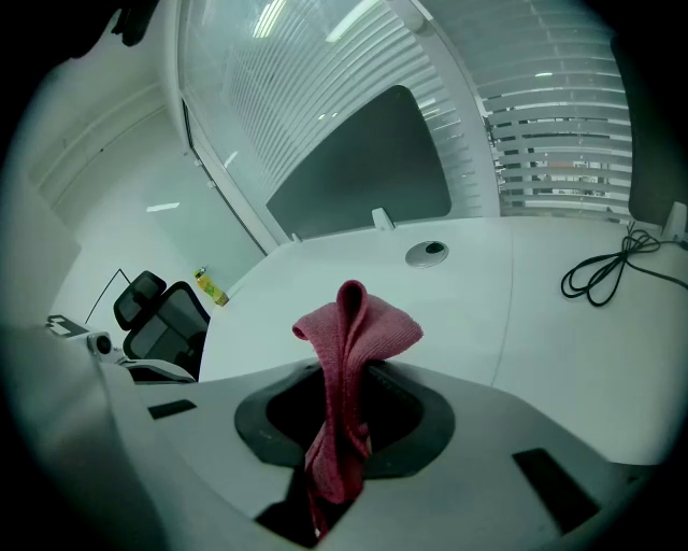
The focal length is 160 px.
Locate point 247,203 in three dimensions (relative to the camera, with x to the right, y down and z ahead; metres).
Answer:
(-0.736, -0.543, 1.030)

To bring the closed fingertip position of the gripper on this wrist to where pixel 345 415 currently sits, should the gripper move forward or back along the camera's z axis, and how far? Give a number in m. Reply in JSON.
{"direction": "back", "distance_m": 0.024}

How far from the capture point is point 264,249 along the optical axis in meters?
1.838

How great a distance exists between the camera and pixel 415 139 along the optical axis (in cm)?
20.3

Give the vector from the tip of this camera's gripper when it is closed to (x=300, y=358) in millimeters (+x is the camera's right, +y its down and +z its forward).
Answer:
(-56, 57, 95)

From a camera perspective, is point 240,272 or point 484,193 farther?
point 240,272

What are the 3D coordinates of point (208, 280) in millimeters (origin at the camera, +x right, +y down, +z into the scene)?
(-644, 14, 615)

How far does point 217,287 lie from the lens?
25.89 inches

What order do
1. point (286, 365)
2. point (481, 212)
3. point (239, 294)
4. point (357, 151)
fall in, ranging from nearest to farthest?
point (286, 365) < point (481, 212) < point (357, 151) < point (239, 294)

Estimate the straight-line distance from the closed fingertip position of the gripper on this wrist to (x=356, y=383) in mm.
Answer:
26

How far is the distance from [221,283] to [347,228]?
1.947 meters

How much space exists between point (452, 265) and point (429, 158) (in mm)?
179

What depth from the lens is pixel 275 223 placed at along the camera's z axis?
0.937m

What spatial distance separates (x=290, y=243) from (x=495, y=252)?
35.27 inches

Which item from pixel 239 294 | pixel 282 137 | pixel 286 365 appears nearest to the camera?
pixel 286 365

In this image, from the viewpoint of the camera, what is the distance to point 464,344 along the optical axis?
11.8cm

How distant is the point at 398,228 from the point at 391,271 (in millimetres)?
157

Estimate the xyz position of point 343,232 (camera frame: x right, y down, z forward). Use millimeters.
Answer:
(-13, -144, 514)

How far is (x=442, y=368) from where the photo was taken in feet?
0.376

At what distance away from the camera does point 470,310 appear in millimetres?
138

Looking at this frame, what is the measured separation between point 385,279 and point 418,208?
170mm

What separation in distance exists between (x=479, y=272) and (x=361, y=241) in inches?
11.10

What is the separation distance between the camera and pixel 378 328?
97 millimetres

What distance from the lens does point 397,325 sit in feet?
0.320

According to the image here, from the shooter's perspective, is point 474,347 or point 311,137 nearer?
point 474,347

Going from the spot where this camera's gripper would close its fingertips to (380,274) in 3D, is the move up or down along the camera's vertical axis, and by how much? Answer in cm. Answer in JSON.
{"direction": "up", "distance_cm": 5.7}
